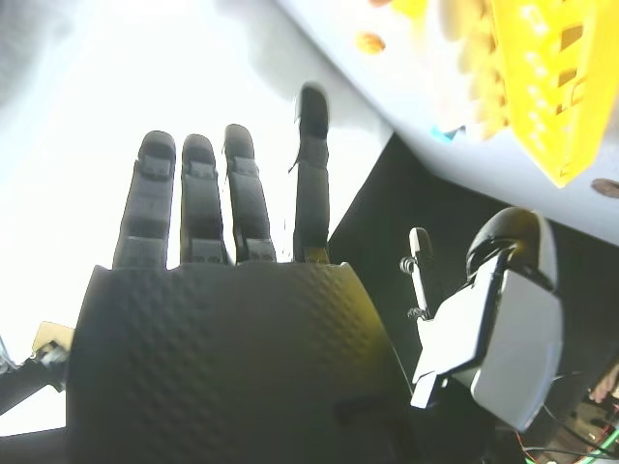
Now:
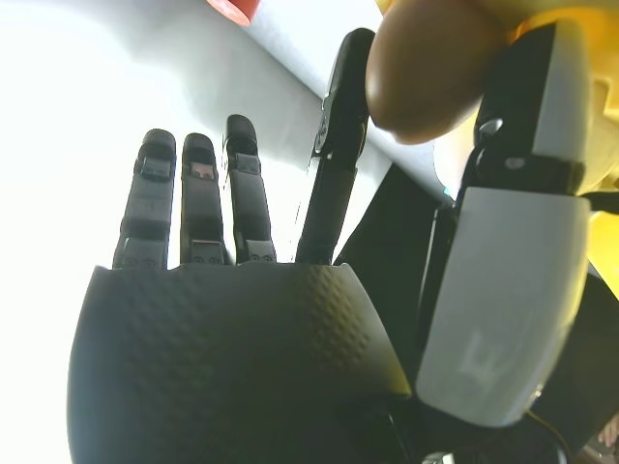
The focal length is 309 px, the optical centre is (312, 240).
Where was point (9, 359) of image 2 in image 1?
[103, 221]
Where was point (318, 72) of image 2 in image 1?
[336, 39]
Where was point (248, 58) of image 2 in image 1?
[287, 28]
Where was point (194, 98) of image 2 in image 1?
[250, 50]
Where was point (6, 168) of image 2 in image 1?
[129, 77]
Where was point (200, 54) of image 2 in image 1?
[257, 20]
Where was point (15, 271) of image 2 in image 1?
[121, 152]
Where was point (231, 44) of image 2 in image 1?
[277, 17]
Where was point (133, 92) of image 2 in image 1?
[213, 39]
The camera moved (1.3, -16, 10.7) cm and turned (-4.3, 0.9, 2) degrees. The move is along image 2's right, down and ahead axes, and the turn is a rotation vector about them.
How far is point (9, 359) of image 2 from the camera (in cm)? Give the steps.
Same point in image 1: (103, 221)
Lens distortion: too large to triangulate
Estimated depth ~ 28.2 cm
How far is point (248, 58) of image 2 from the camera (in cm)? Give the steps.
Same point in image 1: (287, 28)
Lens distortion: too large to triangulate
Estimated depth ~ 32.6 cm
